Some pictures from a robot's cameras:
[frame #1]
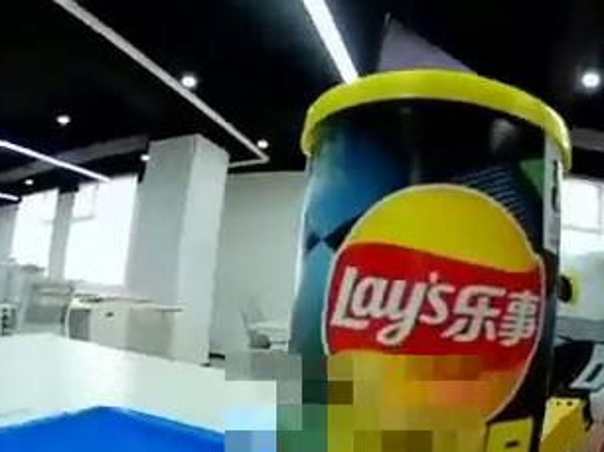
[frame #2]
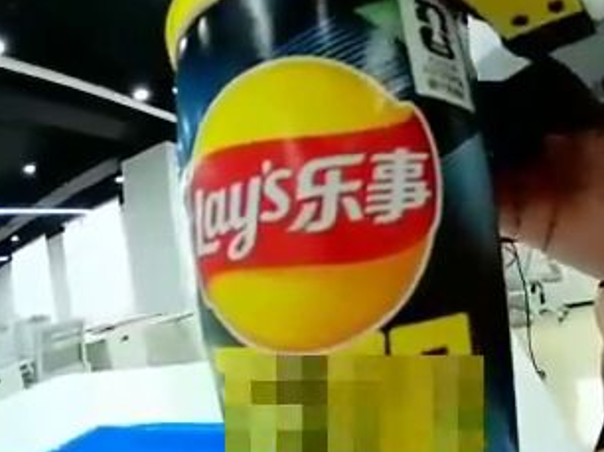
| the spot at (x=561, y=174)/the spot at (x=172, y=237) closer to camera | The spot at (x=561, y=174) |
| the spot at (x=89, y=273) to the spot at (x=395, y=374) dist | 5.7 m |
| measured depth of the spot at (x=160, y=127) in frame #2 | 4.3 m |
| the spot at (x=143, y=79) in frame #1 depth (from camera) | 3.6 m |
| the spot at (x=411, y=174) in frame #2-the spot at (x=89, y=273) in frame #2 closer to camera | The spot at (x=411, y=174) in frame #2 |
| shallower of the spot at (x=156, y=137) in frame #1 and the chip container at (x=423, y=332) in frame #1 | The chip container at (x=423, y=332) in frame #1 |
